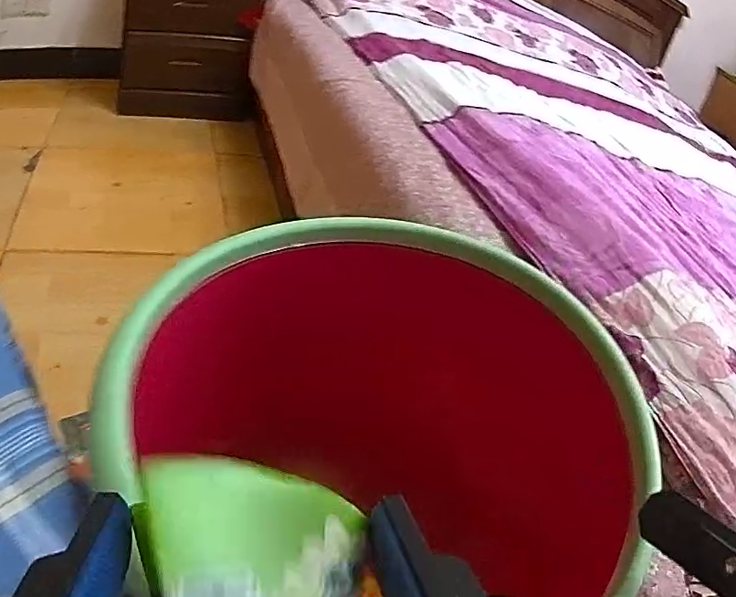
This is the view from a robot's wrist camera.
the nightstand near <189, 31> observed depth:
149.1 centimetres.
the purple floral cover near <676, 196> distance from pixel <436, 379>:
84.3 centimetres.
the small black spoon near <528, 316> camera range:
Not in this picture.
